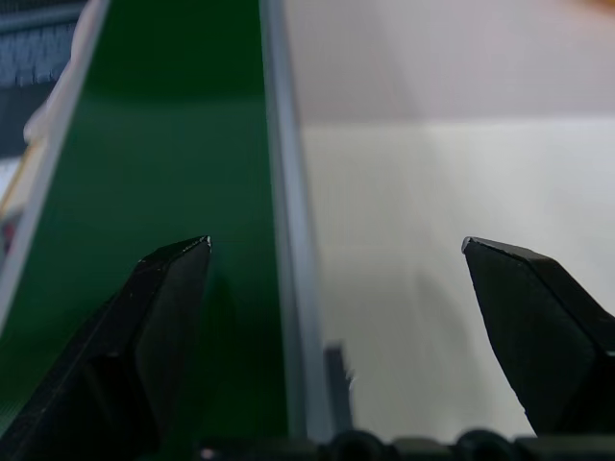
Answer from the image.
Q1. quick check: pixel [559, 295] or pixel [26, 228] closer to cam?
A1. pixel [559, 295]

Q2. How far into the scene is pixel [106, 318], counting from the camera? Report lengths in centimetres.
A2. 6.4 centimetres

Q3. From this vantage point, how far off is pixel [147, 377]? Report lengths in centimetres.
A3. 6.3 centimetres

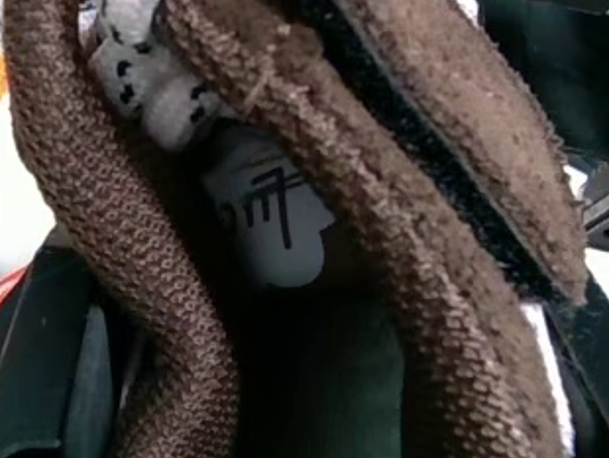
Q4. quick check: pixel [179, 81] or pixel [564, 73] closer to cam?
A4. pixel [179, 81]

Q5. How far into the scene is pixel [138, 67], counting from the camera? Report lengths in centimetres.
A5. 6.2 centimetres

Q6. From this vantage point, how far off is pixel [600, 443]? Report lengths in centimetres.
A6. 6.4 centimetres

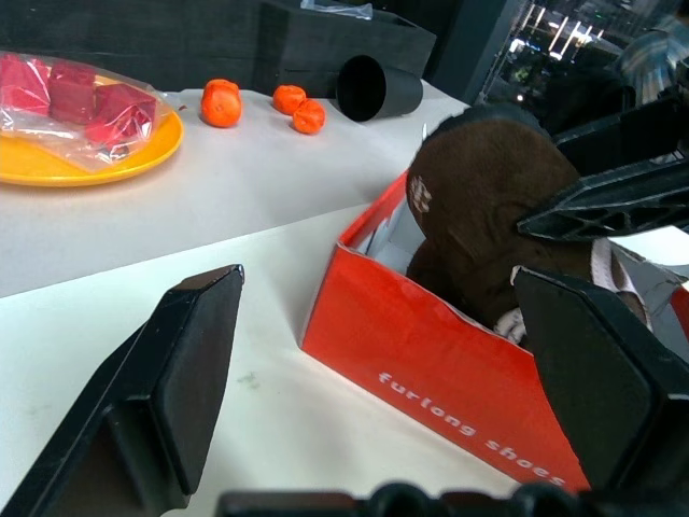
Q7. quick check: pixel [220, 399] or pixel [166, 418] closer to cam?
A7. pixel [166, 418]

Q8. How far into the scene is pixel [486, 431], counting from the camera? Report lengths in centimetres.
A8. 19.3 centimetres

Q9. From this vantage point, how far off is pixel [198, 108]? Report lengths in centimetres.
A9. 43.3 centimetres

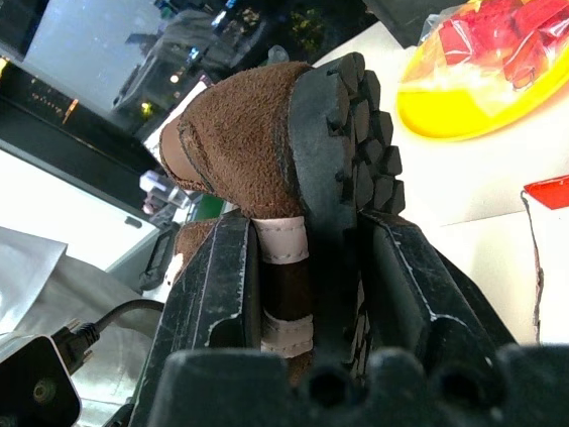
Q10. quick check: pixel [290, 199] or pixel [565, 308] closer to cam?
A10. pixel [290, 199]

Q11. How far into the scene is pixel [467, 305], counting from the camera? Report lengths in centimetres.
A11. 6.5 centimetres

Q12. From this vantage point, how far off is pixel [519, 273]? Report lengths in centimetres.
A12. 27.0 centimetres

